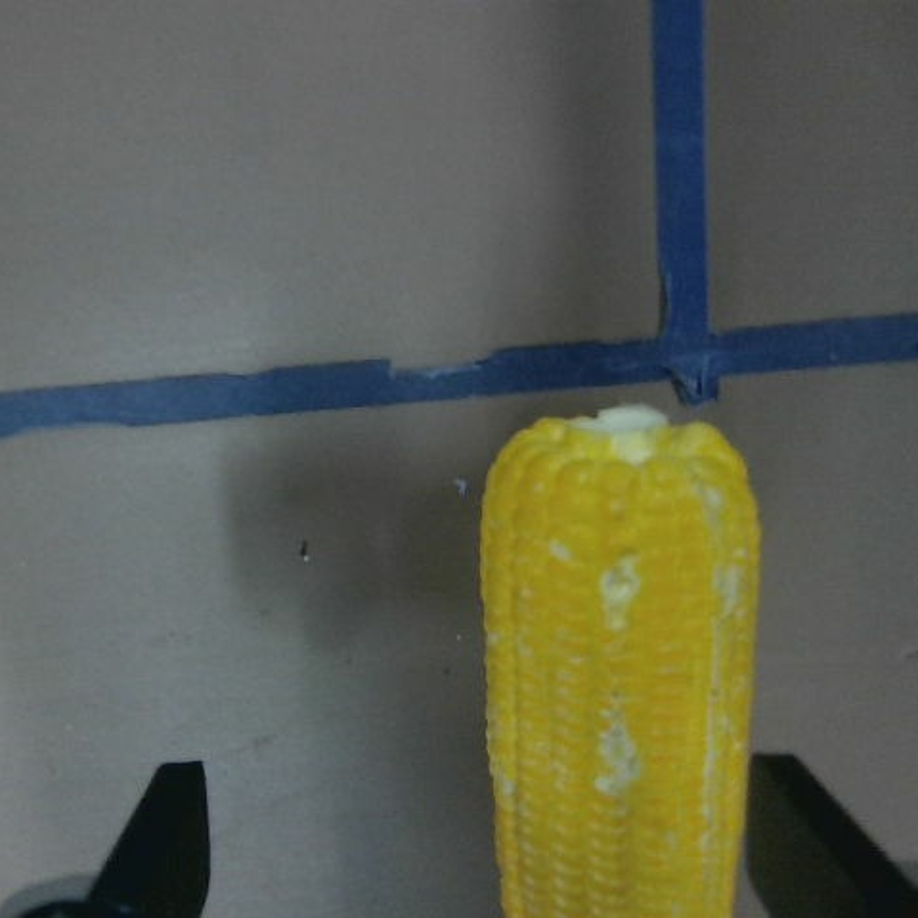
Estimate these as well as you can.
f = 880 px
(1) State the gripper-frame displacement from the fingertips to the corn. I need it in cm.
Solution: Right: 2.0 centimeters; up: 3.3 centimeters; back: 3.0 centimeters.
